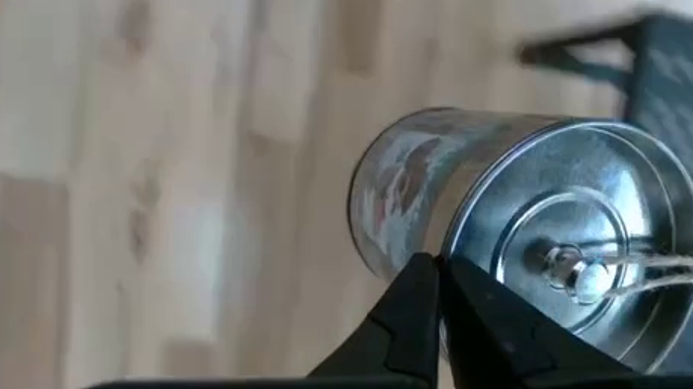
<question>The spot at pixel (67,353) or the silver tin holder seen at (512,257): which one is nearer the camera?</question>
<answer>the silver tin holder seen at (512,257)</answer>
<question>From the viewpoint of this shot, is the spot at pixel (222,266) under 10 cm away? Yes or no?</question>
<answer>no</answer>
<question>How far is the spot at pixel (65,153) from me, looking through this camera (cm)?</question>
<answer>30.7 cm</answer>
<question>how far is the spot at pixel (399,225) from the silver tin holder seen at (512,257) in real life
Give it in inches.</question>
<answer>1.2 in</answer>
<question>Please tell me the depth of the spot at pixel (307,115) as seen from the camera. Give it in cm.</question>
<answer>32.9 cm</answer>
